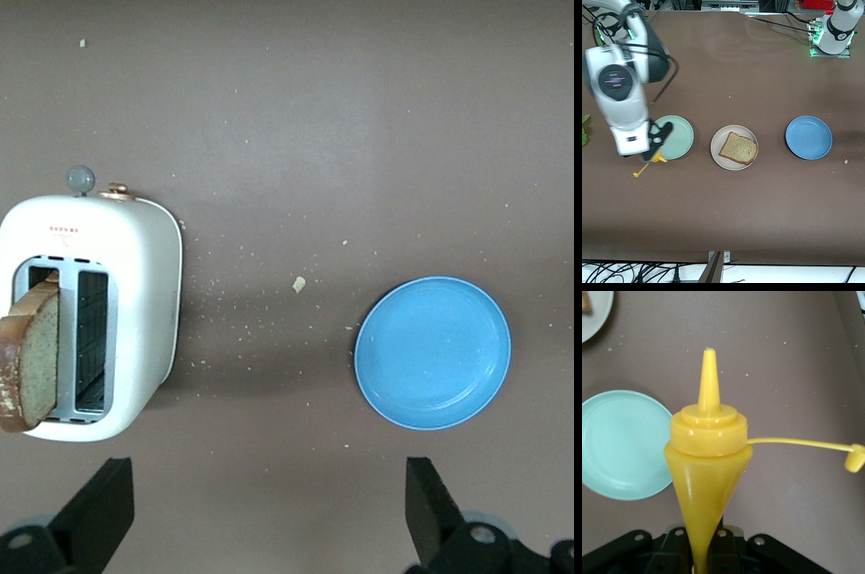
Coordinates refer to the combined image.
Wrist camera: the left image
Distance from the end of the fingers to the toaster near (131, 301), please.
Roughly 0.277 meters.

